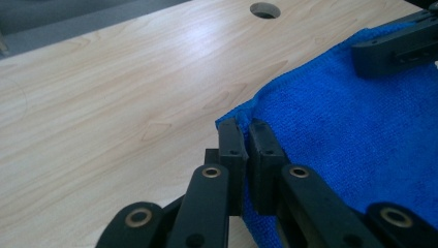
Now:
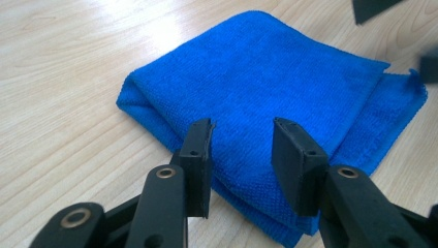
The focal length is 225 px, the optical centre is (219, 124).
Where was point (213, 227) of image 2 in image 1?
out of view
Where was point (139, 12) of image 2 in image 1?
hidden
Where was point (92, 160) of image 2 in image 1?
out of view
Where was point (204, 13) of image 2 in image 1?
hidden
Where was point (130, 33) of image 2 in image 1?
hidden
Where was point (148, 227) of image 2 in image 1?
on the gripper
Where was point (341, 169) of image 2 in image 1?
on the gripper
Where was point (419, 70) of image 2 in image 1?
moved
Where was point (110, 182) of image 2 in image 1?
out of view
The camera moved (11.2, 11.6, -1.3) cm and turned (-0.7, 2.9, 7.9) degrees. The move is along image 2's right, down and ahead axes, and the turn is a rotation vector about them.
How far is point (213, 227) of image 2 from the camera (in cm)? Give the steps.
Same point in image 1: out of view, so can't triangulate
Depth by eye ≈ 12.5 cm
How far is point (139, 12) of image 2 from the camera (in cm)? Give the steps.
Same point in image 1: hidden, so can't triangulate
Depth by eye ≈ 24.1 cm
